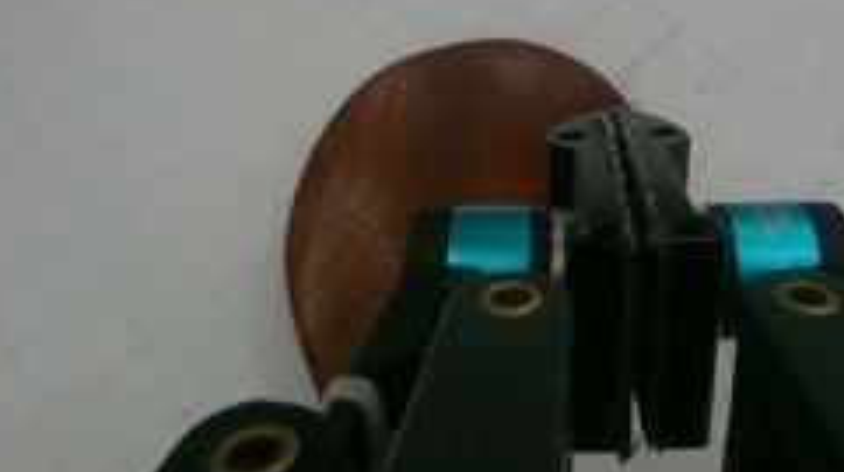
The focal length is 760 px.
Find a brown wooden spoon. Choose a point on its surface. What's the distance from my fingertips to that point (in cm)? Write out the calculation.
Where the fingertips would meet: pixel (592, 193), depth ≈ 11.2 cm
Brown wooden spoon: pixel (432, 141), depth ≈ 16.2 cm
Ahead = object depth - fingertip depth = 16.2 - 11.2 = 5.0 cm
Right of the fingertips ≈ -3.0 cm
Down from the fingertips ≈ -0.8 cm
Straight-line distance = √(ahead² + right² + down²) = √(5.0² + (-3.0)² + (-0.8)²) = 5.9 cm
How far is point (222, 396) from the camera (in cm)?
14.8
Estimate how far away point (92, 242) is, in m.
0.175
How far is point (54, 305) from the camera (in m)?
0.166
